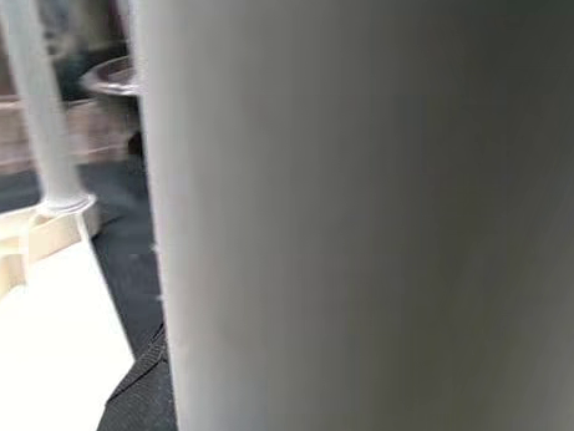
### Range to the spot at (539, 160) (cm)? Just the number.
4.3

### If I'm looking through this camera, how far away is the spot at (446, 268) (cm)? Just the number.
4.6

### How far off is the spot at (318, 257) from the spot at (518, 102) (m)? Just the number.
0.021

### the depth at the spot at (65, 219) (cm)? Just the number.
40.4

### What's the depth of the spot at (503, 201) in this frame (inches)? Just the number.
1.7

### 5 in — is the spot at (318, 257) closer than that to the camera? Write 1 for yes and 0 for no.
1

